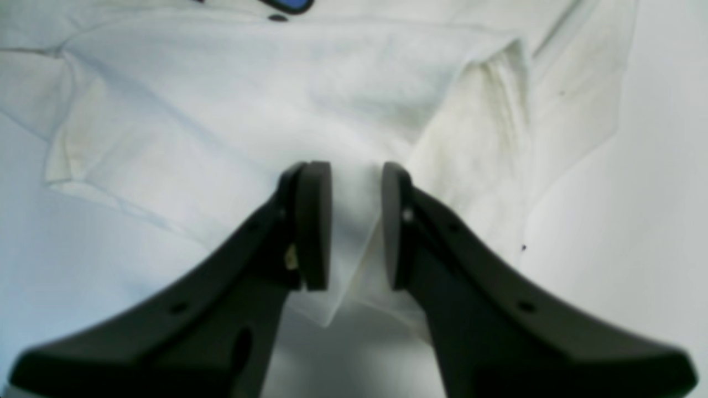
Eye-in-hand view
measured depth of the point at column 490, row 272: 2.6 in
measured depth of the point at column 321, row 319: 6.2 in
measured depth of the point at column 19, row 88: 6.8 in
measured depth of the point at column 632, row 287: 5.5 in
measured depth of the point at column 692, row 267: 5.4 in
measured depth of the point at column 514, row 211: 4.7 in
